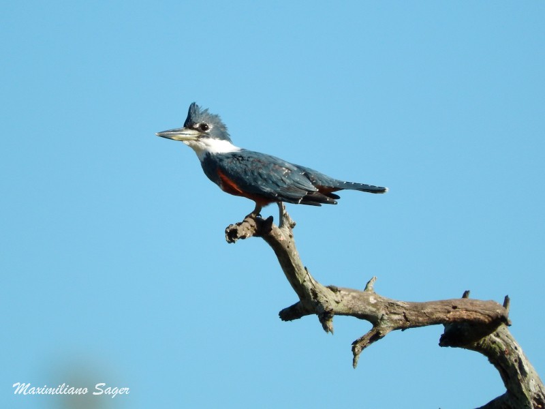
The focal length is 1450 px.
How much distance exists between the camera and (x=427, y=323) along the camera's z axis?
15.9m

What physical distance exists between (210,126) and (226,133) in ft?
1.04

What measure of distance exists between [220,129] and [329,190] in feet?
6.75

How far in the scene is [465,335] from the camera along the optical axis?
16406 mm

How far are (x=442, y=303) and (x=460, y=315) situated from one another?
246 millimetres

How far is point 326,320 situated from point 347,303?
0.40 m

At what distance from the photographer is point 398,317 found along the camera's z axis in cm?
1561

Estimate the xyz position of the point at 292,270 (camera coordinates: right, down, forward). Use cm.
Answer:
(21, 69, 1512)

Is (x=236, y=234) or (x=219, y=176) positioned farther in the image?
(x=219, y=176)

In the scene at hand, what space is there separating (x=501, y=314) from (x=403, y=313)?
1172mm

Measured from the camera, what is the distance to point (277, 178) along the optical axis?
1686cm

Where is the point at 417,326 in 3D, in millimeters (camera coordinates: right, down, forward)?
(1589, 1342, 15961)

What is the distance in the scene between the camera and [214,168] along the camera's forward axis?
17.7 metres

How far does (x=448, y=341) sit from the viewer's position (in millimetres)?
16766

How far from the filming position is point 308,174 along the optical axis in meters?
17.5

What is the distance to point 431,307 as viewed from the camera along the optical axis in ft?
52.1

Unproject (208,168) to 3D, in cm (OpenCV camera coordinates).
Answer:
(-80, -44, 1800)

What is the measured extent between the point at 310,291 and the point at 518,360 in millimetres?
2804

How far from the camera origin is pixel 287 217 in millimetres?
16078
